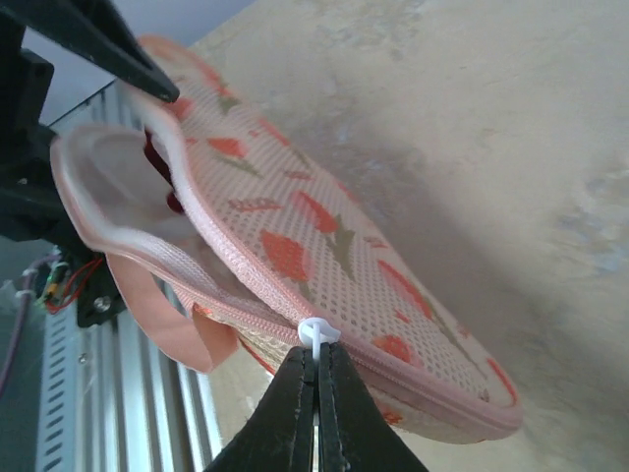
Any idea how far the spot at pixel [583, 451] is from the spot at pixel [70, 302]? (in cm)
40.5cm.
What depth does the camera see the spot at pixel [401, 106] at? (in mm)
340mm.
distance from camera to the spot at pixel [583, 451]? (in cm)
18.8cm.
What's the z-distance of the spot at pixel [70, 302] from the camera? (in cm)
36.1cm.
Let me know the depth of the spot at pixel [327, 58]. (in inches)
16.3in.
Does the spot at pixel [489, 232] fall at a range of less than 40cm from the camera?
Yep.
